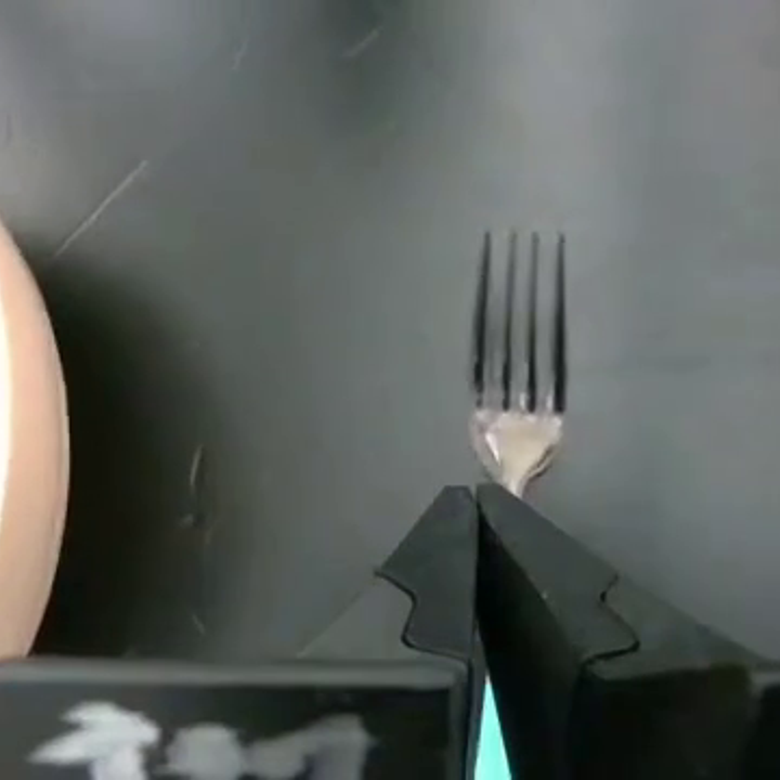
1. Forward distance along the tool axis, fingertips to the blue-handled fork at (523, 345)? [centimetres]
about 6.7 cm
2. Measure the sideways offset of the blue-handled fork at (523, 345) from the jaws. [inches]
right 0.8 in
